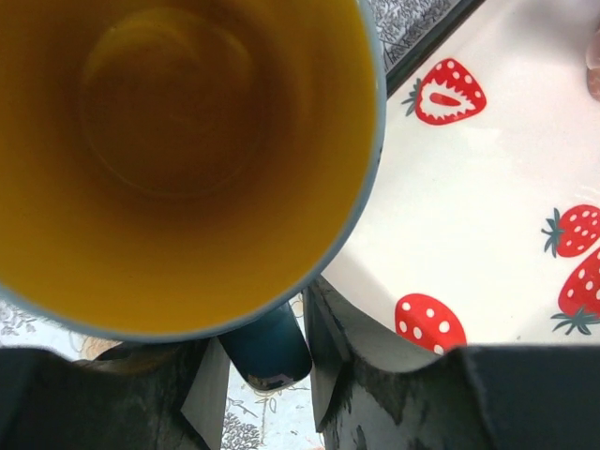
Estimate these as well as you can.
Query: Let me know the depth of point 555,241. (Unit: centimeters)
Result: 24.3 centimeters
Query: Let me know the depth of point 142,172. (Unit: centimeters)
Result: 15.2 centimeters
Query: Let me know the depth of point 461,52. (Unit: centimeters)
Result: 19.4 centimeters
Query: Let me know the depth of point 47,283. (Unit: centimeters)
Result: 7.5 centimeters
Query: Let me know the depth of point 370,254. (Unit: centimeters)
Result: 21.4 centimeters
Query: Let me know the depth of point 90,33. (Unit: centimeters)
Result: 13.1 centimeters
